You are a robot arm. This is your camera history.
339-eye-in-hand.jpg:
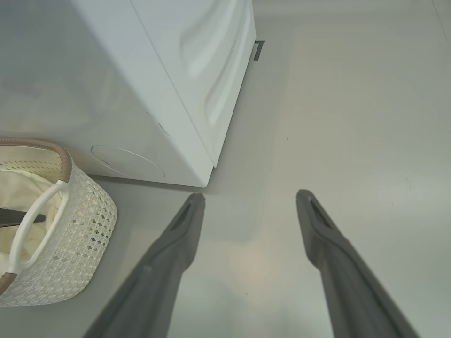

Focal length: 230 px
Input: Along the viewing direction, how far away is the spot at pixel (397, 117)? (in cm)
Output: 39.1 centimetres.
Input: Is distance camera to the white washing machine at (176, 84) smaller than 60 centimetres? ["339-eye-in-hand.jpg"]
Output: Yes.
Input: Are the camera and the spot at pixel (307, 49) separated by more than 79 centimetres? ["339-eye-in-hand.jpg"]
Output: No.
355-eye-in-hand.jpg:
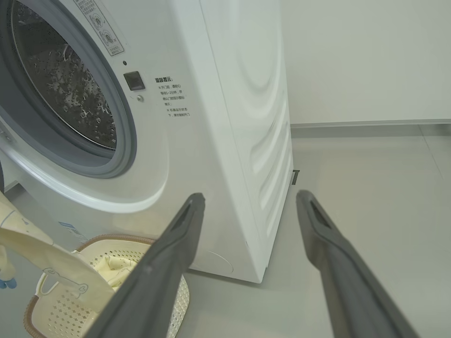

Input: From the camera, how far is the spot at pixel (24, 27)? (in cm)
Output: 43.4 centimetres.
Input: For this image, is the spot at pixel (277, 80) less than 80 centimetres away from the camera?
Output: Yes.
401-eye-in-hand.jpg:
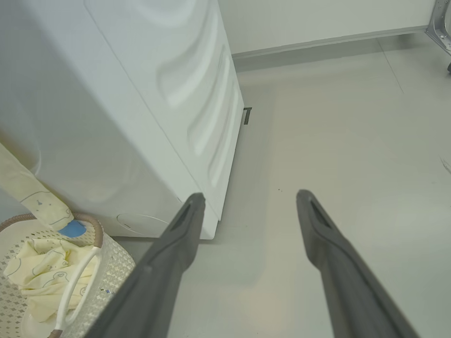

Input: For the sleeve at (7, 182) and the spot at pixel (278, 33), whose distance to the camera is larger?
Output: The spot at pixel (278, 33).
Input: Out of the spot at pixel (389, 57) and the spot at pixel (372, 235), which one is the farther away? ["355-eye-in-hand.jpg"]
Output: The spot at pixel (389, 57).
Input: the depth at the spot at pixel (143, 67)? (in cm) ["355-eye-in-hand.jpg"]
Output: 26.0 centimetres.
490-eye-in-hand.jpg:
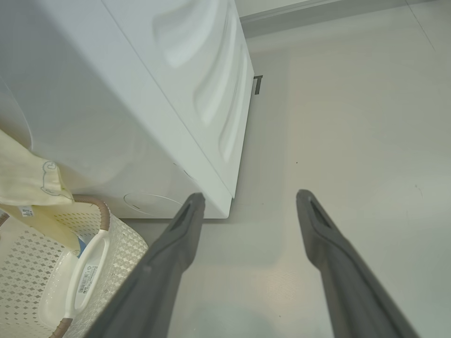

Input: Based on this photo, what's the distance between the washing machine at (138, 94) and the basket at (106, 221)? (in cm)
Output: 21.3 centimetres.
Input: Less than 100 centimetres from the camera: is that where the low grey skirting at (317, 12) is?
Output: Yes.
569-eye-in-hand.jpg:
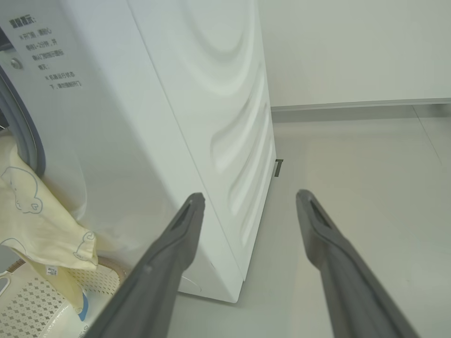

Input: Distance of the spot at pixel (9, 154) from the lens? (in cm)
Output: 30.6 centimetres.
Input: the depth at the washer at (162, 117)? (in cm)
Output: 21.6 centimetres.
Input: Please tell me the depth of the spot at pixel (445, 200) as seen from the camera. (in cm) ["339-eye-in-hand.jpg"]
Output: 30.7 centimetres.
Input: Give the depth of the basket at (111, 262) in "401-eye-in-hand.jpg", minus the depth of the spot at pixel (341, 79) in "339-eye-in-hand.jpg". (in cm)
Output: -6.2 centimetres.
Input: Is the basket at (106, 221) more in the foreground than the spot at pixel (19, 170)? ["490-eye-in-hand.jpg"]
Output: No.
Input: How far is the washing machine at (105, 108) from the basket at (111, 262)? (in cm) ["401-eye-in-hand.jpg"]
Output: 28.9 centimetres.
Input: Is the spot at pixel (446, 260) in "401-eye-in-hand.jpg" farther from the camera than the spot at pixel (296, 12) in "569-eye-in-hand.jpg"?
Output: No.
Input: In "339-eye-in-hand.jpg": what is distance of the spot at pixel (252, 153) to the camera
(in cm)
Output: 42.6 centimetres.
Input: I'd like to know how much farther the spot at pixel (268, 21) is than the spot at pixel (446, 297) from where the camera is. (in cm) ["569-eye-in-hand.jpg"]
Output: 25.5 centimetres.
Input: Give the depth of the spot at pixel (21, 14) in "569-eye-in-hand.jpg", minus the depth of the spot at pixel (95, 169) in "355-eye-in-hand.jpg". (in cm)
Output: -32.7 centimetres.
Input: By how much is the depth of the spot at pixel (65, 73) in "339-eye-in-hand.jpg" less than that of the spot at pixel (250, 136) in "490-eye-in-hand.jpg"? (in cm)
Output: 32.1 centimetres.
